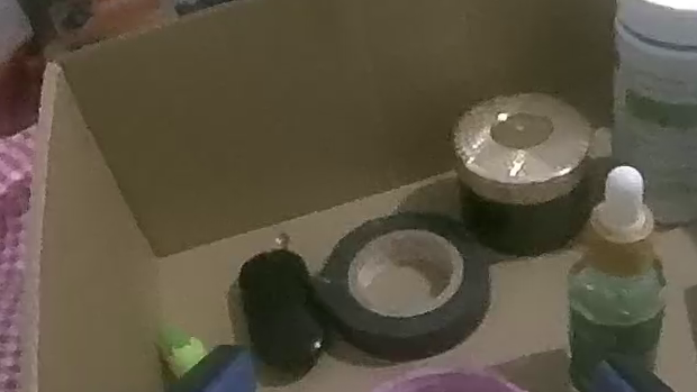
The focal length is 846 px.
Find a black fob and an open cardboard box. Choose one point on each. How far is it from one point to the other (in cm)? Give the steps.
Black fob: pixel (280, 311), depth ≈ 31.0 cm
Open cardboard box: pixel (388, 15), depth ≈ 31.8 cm
Difference in the image plane ≈ 11.9 cm
Depth difference = 31.8 - 31.0 = 0.8 cm
Straight-line distance = √(difference in the image plane² + depth difference²) = √(11.9² + 0.8²) = 11.9 cm
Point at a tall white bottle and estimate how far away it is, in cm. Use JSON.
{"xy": [682, 82], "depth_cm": 28.7}
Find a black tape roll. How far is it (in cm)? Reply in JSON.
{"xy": [405, 284], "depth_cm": 32.3}
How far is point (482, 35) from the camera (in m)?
0.335
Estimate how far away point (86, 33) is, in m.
1.003
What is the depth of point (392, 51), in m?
0.328
